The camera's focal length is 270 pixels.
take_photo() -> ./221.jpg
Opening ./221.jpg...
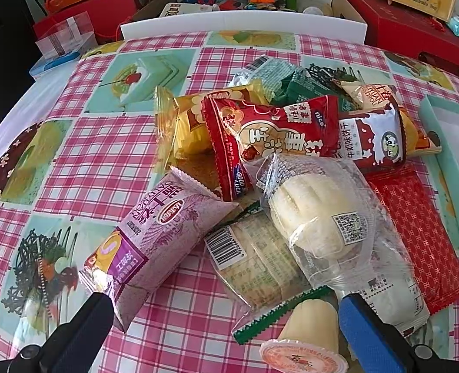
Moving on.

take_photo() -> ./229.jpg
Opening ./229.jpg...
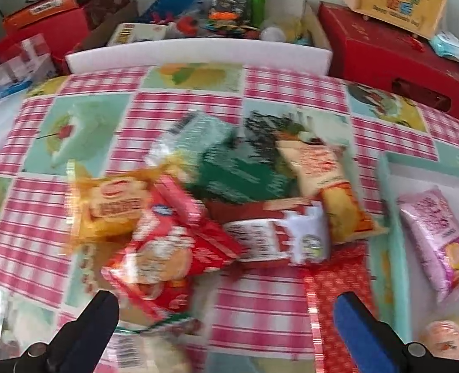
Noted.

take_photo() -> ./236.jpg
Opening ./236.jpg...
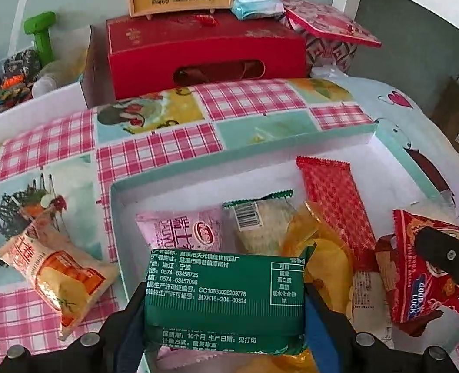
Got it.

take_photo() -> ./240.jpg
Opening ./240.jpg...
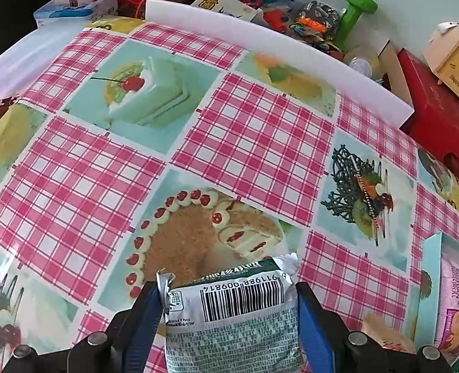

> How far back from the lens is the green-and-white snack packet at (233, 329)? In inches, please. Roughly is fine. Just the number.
4
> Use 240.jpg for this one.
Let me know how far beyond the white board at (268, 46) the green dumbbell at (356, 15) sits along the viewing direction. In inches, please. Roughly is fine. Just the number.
5
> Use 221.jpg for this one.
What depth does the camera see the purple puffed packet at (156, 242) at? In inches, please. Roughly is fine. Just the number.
5
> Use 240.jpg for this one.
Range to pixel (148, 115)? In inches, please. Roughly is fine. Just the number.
9
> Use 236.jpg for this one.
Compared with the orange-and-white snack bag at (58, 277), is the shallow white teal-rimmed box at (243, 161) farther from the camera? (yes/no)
yes
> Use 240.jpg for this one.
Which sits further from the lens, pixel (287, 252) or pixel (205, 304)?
pixel (287, 252)
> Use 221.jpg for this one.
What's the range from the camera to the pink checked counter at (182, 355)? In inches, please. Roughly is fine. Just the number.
5
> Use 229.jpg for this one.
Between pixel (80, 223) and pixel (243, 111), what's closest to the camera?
pixel (80, 223)
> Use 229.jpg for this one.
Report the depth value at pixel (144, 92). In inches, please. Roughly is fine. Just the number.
12
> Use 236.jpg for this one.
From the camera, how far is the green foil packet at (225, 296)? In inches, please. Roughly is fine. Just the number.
4
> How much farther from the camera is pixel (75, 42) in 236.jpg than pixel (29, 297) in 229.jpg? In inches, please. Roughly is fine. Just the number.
11
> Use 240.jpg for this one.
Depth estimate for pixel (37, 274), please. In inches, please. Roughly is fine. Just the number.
6
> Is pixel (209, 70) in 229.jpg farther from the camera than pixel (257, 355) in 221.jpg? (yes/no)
yes
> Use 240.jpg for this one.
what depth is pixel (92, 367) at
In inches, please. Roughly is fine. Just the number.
2
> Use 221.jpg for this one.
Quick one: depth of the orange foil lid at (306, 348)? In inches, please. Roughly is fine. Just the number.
4
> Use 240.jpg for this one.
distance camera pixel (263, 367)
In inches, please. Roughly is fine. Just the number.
4
